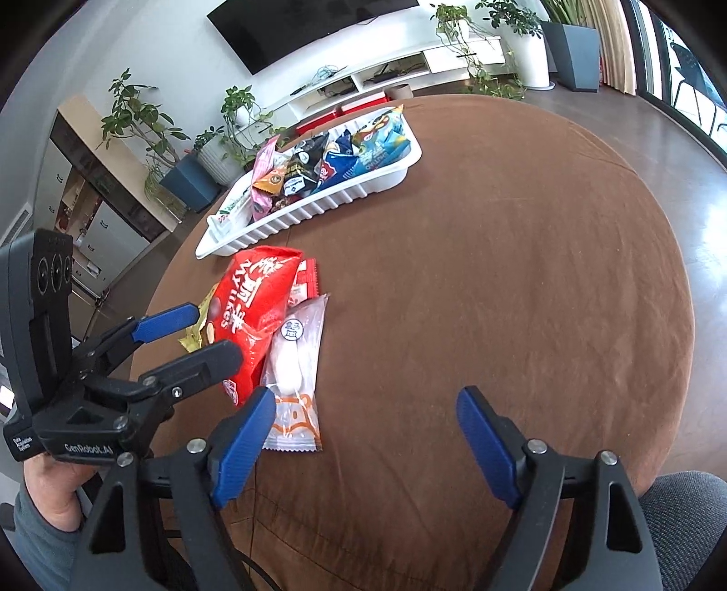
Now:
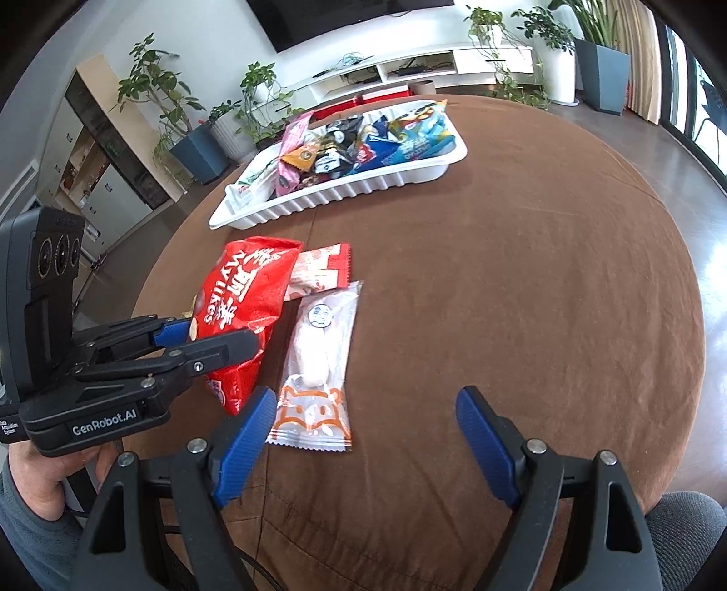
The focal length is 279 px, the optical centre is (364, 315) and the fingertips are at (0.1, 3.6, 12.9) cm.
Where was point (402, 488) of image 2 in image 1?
[371, 483]
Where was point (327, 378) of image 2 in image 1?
[300, 385]
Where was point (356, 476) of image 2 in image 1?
[330, 473]
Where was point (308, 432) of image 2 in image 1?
[284, 435]
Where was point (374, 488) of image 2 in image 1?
[346, 484]
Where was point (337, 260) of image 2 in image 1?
[305, 275]
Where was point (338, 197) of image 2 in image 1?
[307, 215]
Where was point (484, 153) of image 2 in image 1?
[444, 152]
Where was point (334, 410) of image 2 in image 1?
[304, 414]
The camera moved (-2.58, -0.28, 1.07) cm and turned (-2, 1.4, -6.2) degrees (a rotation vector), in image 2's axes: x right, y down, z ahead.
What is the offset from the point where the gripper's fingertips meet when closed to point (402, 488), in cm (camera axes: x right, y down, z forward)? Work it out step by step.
In image 1: (371, 483)
Lens distortion: too large to triangulate
Depth by eye ~ 11.2 cm
Right of the camera ~ 1.8 cm
Down from the camera ~ 8.1 cm
From the fingertips = (right, down, depth) - fingertips = (1.8, 8.1, 11.2) - (0.1, 3.6, 12.9) = (1.7, 4.5, -1.7) cm
Between the fingers? no
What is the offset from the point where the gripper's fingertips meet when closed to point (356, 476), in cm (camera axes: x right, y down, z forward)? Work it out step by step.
In image 1: (330, 473)
Lens distortion: too large to triangulate
Depth by eye ~ 12.1 cm
Right of the camera ~ -0.4 cm
Down from the camera ~ 7.9 cm
From the fingertips = (right, down, depth) - fingertips = (-0.4, 7.9, 12.1) - (0.1, 3.6, 12.9) = (-0.5, 4.3, -0.8) cm
Between the fingers? no
